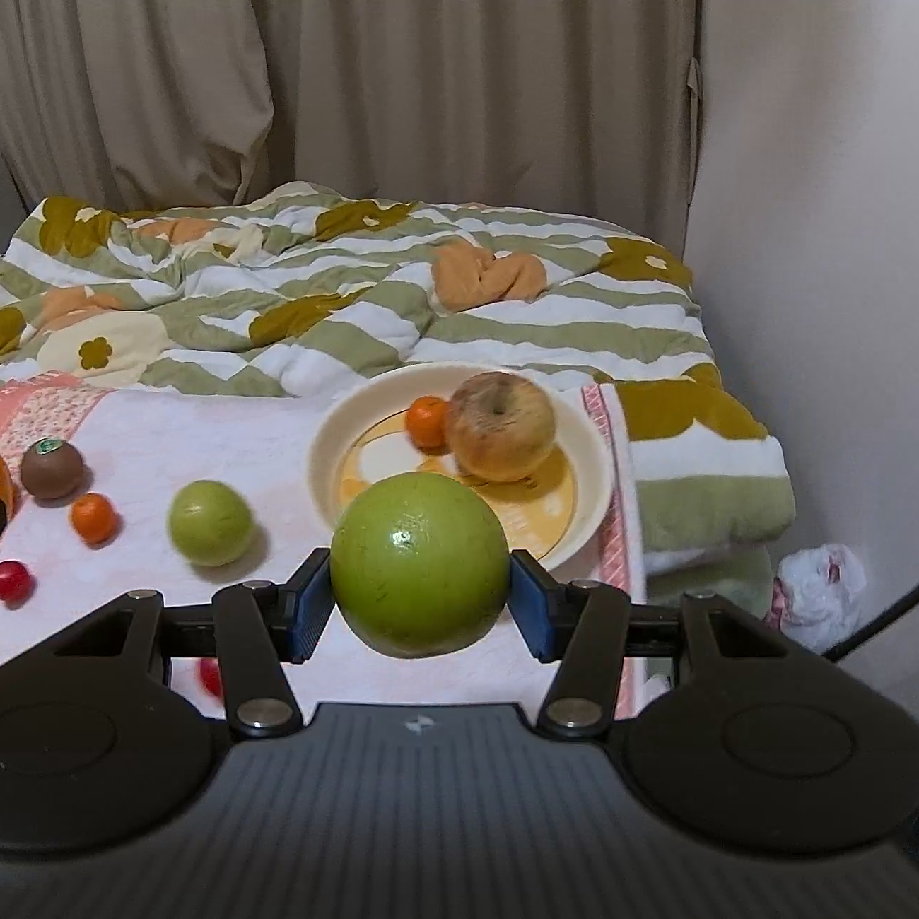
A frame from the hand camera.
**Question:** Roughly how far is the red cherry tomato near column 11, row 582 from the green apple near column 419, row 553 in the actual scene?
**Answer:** Approx. 33.8cm

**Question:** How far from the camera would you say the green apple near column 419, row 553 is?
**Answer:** Approx. 11.5cm

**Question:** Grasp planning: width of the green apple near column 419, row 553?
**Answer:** Approx. 4.3cm

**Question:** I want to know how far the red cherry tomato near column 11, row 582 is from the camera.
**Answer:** Approx. 27.9cm

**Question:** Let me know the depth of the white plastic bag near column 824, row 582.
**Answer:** Approx. 53.3cm

